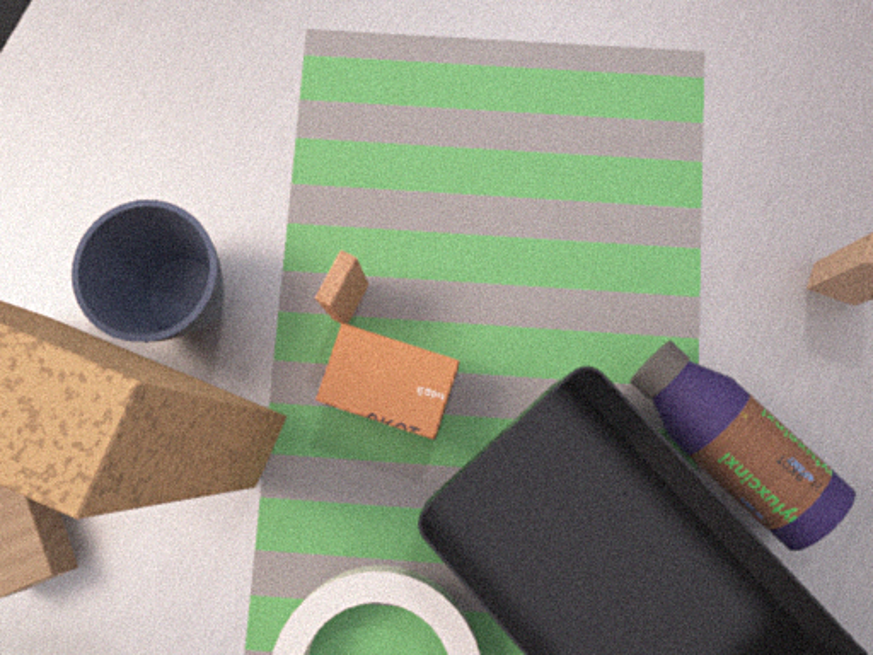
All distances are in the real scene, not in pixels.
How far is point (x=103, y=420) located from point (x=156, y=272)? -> 24 centimetres
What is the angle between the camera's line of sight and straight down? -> 9 degrees
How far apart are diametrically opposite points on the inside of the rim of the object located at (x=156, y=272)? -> 6 centimetres
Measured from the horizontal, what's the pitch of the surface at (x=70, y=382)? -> 0 degrees
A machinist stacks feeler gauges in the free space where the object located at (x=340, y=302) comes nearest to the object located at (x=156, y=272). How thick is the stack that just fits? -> 5 centimetres
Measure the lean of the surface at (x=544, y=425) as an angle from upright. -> 90 degrees
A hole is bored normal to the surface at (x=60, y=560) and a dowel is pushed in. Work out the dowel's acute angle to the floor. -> 0 degrees
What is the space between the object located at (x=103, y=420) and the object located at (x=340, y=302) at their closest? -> 6 centimetres
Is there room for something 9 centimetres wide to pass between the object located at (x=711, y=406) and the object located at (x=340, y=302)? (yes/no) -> Yes
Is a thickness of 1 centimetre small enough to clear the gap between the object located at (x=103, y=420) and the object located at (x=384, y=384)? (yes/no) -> Yes
